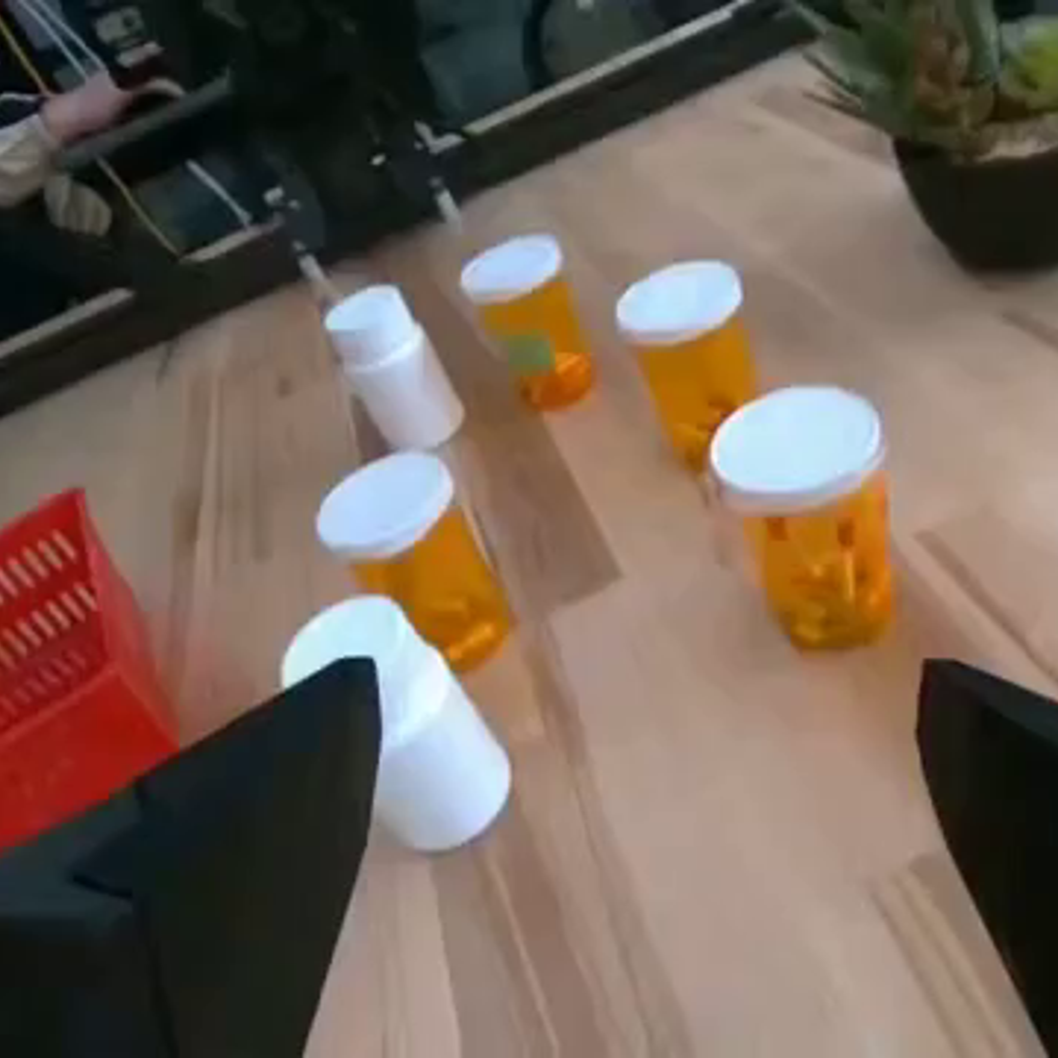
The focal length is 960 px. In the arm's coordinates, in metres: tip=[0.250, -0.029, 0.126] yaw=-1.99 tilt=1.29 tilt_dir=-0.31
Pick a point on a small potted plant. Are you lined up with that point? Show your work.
Small potted plant: at (1021, 104)
Going straight down, the gripper lands: below the image
Gap right in the image ≈ 0.139 m
Gap up in the image ≈ 0.290 m
Image right, in the arm's axes = (cos(yaw), sin(yaw)) = (cos(-1.99), sin(-1.99)) = (-0.407, -0.913)
Image up, in the arm's axes = (-sin(yaw), cos(yaw)) = (0.913, -0.407)
Move = gap right · image right + gap up · image up = 0.139 · (-0.407, -0.913) + 0.290 · (0.913, -0.407) = (0.208, -0.245) m
Target = tip + move = (0.250, -0.029) + (0.208, -0.245) = (0.458, -0.274) m
Length of the move = √(0.208² + (-0.245)²) = 0.321 m
Lined up (within 0.02 m)? 0.321 ≥ 0.02, so no
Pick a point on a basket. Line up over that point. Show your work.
Basket: at (22, 636)
Going straight down, the gripper lands: below the image
Gap right in the image ≈ -0.305 m
Gap up in the image ≈ 0.220 m
Image right, in the arm's axes = (cos(yaw), sin(yaw)) = (cos(-1.99), sin(-1.99)) = (-0.407, -0.913)
Image up, in the arm's axes = (-sin(yaw), cos(yaw)) = (0.913, -0.407)
Move = gap right · image right + gap up · image up = -0.305 · (-0.407, -0.913) + 0.220 · (0.913, -0.407) = (0.325, 0.189) m
Target = tip + move = (0.250, -0.029) + (0.325, 0.189) = (0.575, 0.160) m
Length of the move = √(0.325² + 0.189²) = 0.376 m
Already lined up (within 0.02 m)? 0.376 ≥ 0.02, so no
